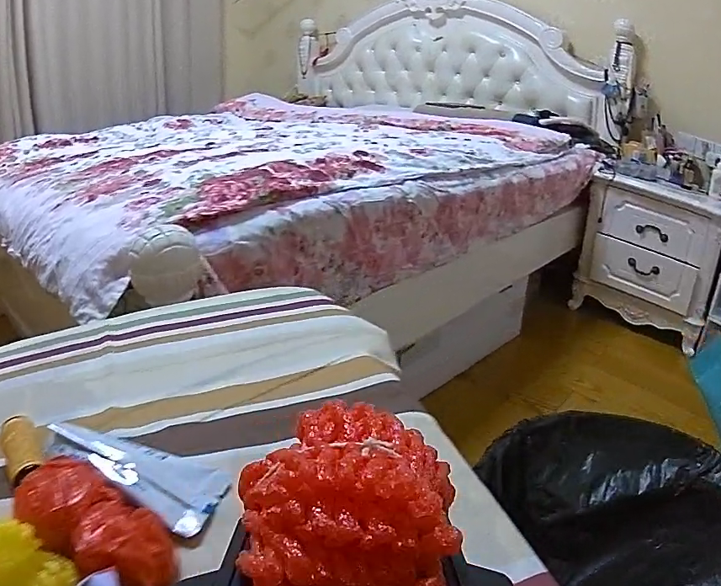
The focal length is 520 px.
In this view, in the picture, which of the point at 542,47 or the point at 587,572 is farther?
the point at 542,47

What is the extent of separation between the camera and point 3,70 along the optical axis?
207.4 cm

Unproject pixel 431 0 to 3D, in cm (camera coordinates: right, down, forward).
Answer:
(35.7, -149.9, 229.4)

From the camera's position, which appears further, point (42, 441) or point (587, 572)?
point (587, 572)

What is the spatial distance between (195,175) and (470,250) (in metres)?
0.665

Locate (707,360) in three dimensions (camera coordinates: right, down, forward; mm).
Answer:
(147, 20, 181)

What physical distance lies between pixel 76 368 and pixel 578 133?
6.412 feet

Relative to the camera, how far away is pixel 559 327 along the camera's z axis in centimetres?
178.4

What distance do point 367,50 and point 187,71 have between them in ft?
3.818

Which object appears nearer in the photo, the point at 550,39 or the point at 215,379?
the point at 215,379

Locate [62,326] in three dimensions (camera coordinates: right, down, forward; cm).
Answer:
(-47.3, 3.3, 72.8)

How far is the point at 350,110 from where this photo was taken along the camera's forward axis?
2.256m

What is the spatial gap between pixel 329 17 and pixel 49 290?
8.977ft

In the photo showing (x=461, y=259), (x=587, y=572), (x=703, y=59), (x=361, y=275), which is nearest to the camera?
(x=587, y=572)

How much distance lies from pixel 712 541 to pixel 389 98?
2.606 meters

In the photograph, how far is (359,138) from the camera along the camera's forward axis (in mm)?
1421

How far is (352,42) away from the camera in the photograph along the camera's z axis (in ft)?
8.807

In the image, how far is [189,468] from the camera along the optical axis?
0.226 meters

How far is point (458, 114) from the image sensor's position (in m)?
2.080

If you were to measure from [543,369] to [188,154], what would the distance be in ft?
3.905

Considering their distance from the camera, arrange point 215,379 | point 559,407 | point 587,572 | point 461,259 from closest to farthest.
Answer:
point 215,379 < point 587,572 < point 461,259 < point 559,407

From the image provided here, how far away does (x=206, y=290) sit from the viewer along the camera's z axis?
659 mm

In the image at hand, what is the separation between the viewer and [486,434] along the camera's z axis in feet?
4.072
